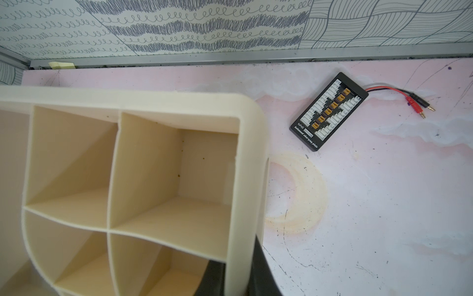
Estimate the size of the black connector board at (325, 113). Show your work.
True size: about 14.4 cm
Opposite edges: (301, 140), (354, 83)
Size in pixels = sqrt((354 - 301)^2 + (140 - 83)^2) = 78 px
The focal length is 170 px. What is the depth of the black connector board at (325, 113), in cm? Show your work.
Distance = focal length * true size / size in pixels = 170 * 14.4 / 78 = 31.4 cm
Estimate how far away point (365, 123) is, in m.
0.33
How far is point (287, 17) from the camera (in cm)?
30.0
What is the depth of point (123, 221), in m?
0.08
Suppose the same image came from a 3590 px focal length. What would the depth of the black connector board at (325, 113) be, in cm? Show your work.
Distance = focal length * true size / size in pixels = 3590 * 14.4 / 78 = 662.8 cm
